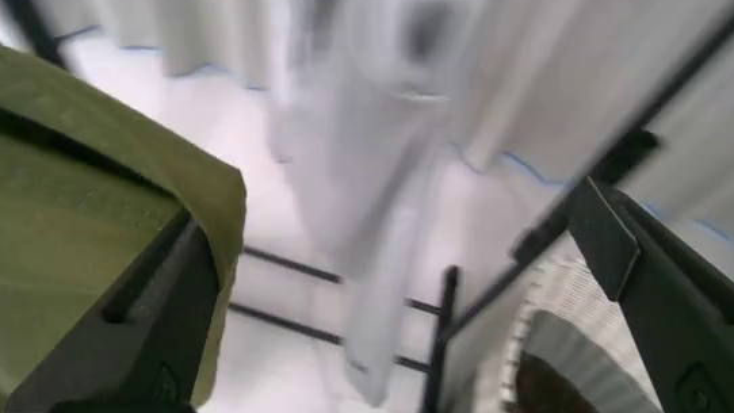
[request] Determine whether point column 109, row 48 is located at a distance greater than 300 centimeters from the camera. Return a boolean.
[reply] False
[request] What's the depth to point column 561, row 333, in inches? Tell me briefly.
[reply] From the lens, point column 561, row 333 is about 33.0 inches away.
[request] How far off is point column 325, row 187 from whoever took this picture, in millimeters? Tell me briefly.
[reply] Point column 325, row 187 lies at roughly 494 millimeters from the camera.
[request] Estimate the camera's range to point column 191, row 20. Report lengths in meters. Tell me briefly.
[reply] In this image, the depth of point column 191, row 20 is roughly 1.287 meters.
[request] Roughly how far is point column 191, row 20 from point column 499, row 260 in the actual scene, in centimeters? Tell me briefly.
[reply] The 3D distance between point column 191, row 20 and point column 499, row 260 comes to 113.0 centimeters.
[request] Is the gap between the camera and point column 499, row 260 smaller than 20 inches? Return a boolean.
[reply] False
